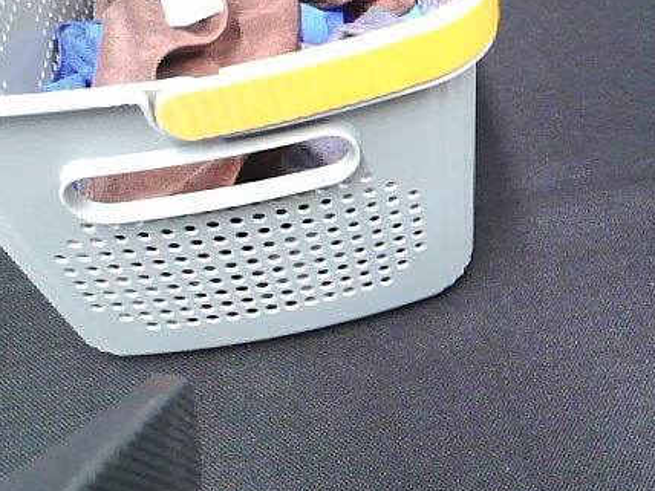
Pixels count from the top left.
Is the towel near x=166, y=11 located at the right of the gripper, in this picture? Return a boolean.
False
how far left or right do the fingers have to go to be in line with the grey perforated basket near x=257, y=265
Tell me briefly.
Should be 84 mm left.
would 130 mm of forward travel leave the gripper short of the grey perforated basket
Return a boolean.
True
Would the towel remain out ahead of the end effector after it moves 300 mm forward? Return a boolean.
True
